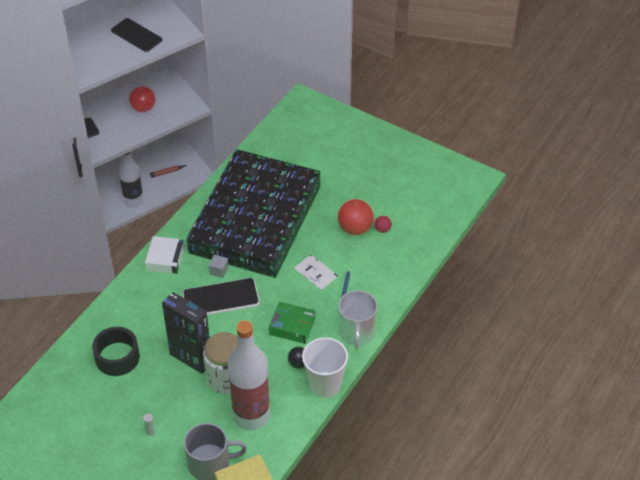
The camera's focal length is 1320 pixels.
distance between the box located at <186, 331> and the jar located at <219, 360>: 0.1 meters
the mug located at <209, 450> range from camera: 2.6 meters
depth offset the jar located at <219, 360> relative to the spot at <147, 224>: -1.3 meters
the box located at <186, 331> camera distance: 2.6 meters
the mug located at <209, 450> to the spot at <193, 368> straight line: 0.2 meters
